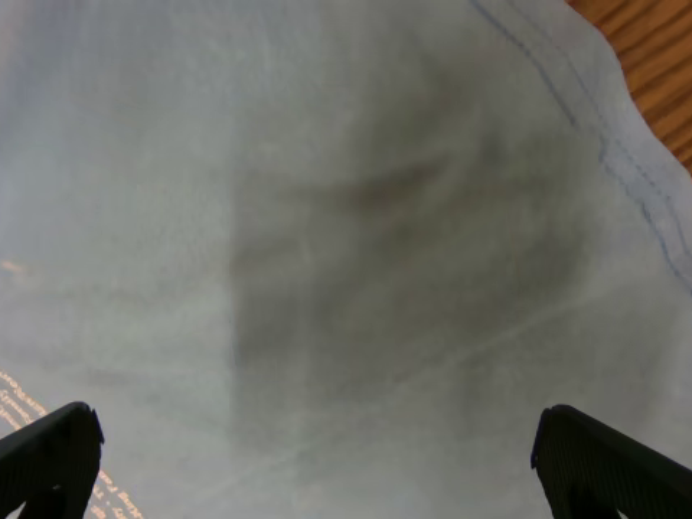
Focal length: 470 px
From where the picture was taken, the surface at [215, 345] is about 17.8 cm away.
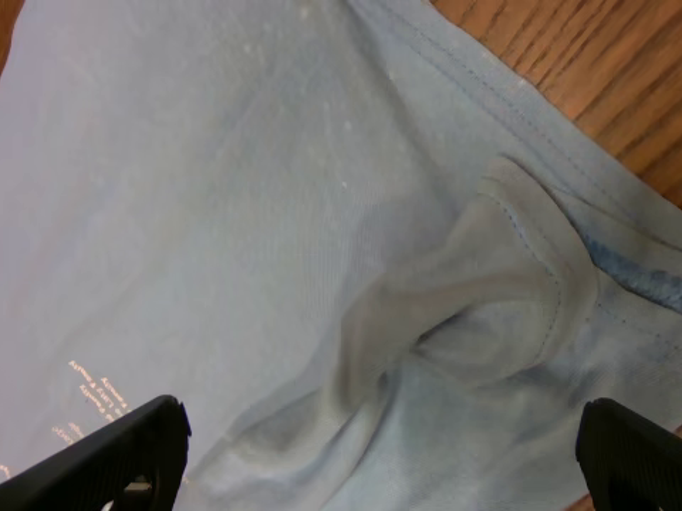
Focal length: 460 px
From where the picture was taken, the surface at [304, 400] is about 20.4 cm away.
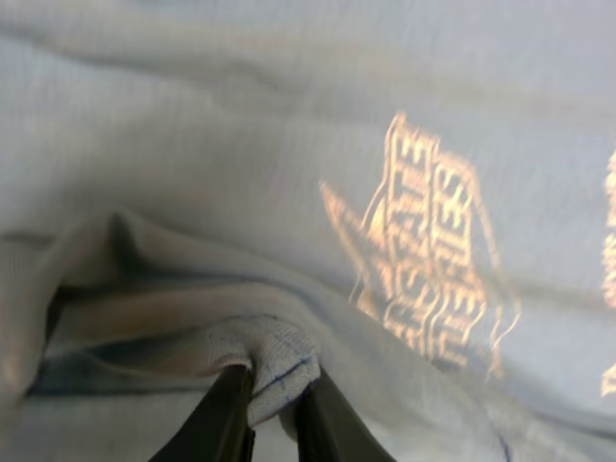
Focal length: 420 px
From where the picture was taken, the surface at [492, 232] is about 14.6 cm away.
